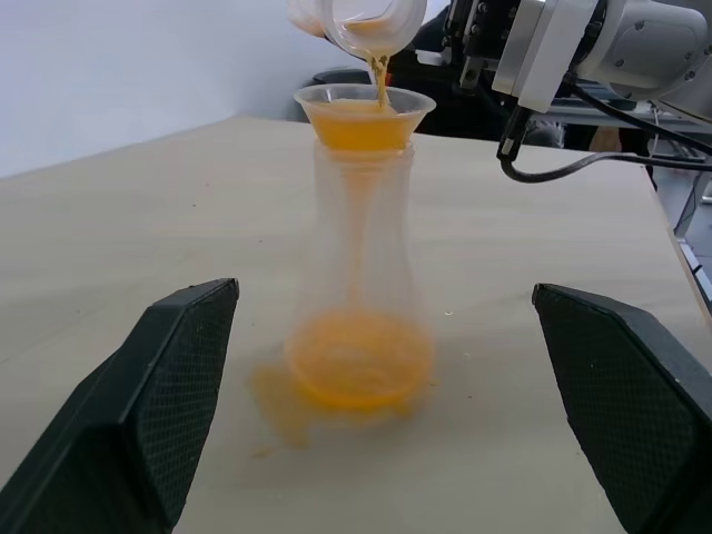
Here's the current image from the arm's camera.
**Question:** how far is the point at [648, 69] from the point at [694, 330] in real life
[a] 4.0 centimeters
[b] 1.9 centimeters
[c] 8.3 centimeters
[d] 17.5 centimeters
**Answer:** [d] 17.5 centimeters

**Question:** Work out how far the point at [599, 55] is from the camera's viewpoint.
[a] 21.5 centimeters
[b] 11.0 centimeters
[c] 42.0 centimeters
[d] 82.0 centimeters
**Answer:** [a] 21.5 centimeters

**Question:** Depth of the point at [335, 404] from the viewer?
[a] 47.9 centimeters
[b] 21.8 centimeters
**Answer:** [b] 21.8 centimeters

